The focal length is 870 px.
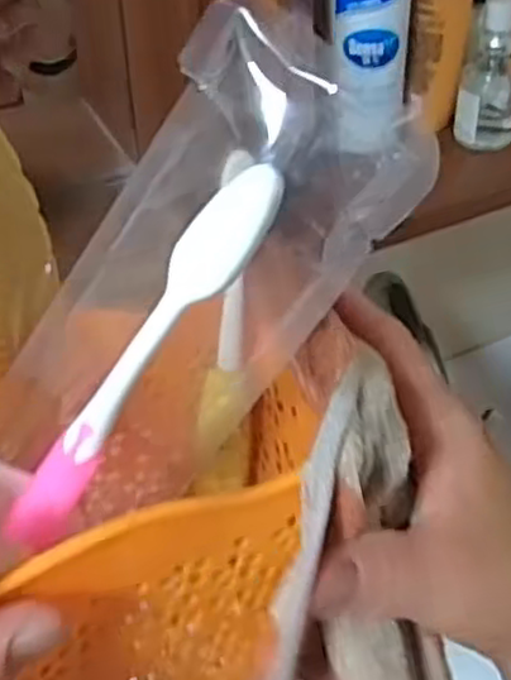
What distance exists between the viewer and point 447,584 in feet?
0.797

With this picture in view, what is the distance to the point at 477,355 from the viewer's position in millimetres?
762

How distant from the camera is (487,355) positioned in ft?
2.463

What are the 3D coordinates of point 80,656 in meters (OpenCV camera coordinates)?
(-0.042, 0.076, 0.215)

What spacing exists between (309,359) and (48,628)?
0.087 meters

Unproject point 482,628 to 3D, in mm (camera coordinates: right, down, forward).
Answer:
(64, 81, 248)

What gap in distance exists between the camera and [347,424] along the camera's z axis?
203mm

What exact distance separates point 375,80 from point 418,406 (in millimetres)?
254

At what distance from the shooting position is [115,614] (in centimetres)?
21.3

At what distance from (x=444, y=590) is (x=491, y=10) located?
1.099ft

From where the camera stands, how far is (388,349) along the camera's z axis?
0.885 ft

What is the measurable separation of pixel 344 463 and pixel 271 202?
0.072 m

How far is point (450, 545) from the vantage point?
24.6 cm

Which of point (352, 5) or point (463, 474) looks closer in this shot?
point (463, 474)

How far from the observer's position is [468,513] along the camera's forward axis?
0.255 m

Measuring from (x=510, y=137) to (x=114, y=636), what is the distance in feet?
1.270

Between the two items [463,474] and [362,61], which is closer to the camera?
[463,474]

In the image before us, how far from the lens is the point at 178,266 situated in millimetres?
164

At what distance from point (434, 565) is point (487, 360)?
53.4cm

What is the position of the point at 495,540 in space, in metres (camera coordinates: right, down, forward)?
(0.070, 0.058, 0.255)
